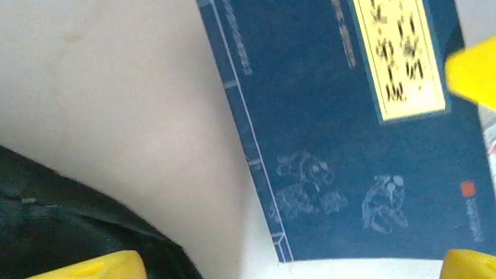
Q: Would the thin navy book at 351,117 have to move rightward in the picture to reach its centre?
A: No.
Q: Which side of the black backpack at 66,232 do I nudge, right or left, so it ends up farther from the middle of the image?
A: Right.
